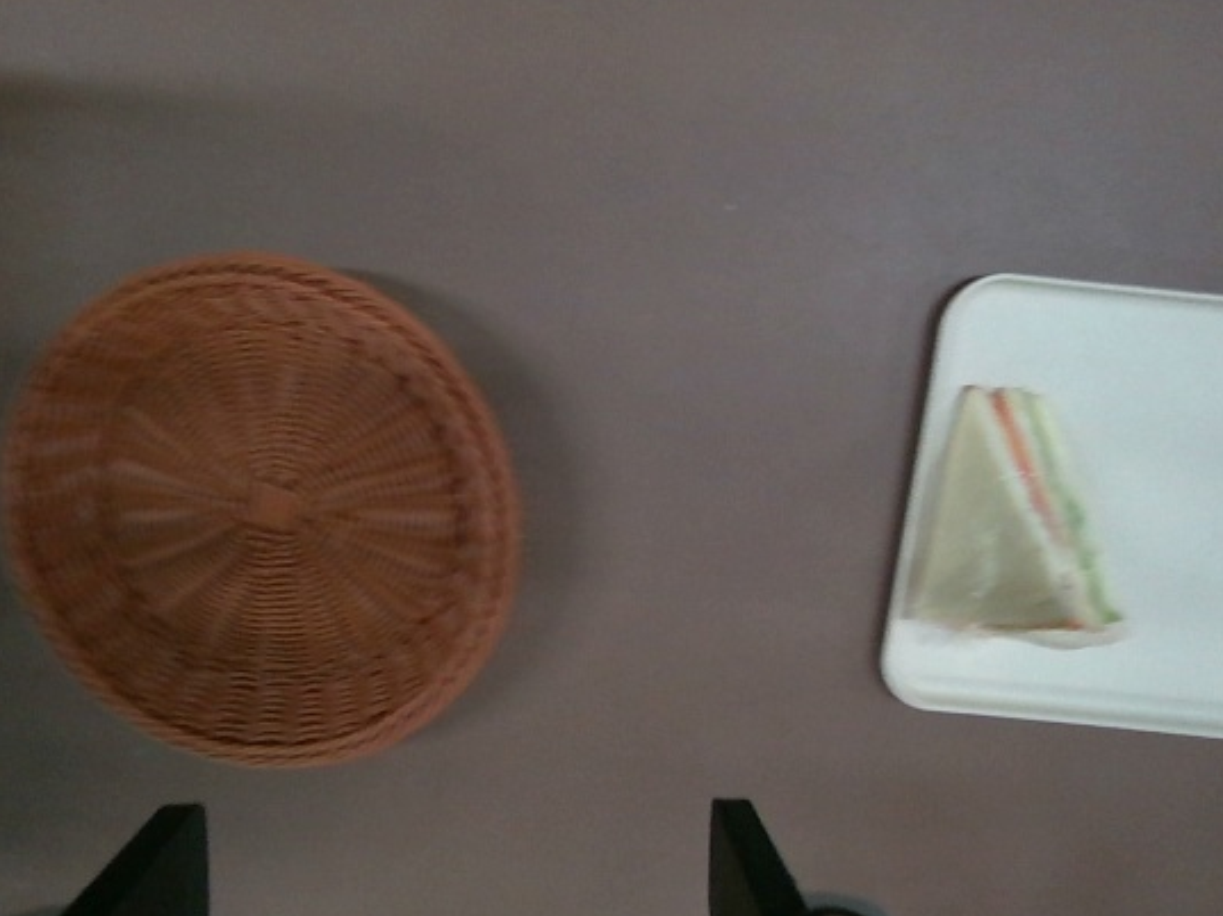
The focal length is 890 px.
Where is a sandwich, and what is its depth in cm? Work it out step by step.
Position in the image: (1014, 520)
Endpoints: (1010, 633), (1045, 403)
Span in pixels = sqrt((1045 - 1010)^2 + (633 - 403)^2) = 233 px
Real span ≈ 13.5 cm
Distance from the camera = focal length * real span / span in pixels = 890 * 13.5 / 233 = 51.6 cm
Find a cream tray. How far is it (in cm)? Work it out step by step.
Position in the image: (1215, 470)
Endpoints: (1089, 724), (1132, 288)
Span in pixels = sqrt((1132 - 1089)^2 + (724 - 288)^2) = 438 px
Real span ≈ 26.7 cm
Distance from the camera = focal length * real span / span in pixels = 890 * 26.7 / 438 = 54.3 cm
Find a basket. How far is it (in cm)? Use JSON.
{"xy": [258, 504], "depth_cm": 52.7}
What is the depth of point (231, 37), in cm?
49.0
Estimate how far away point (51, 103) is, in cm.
50.0
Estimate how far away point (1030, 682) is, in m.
0.546
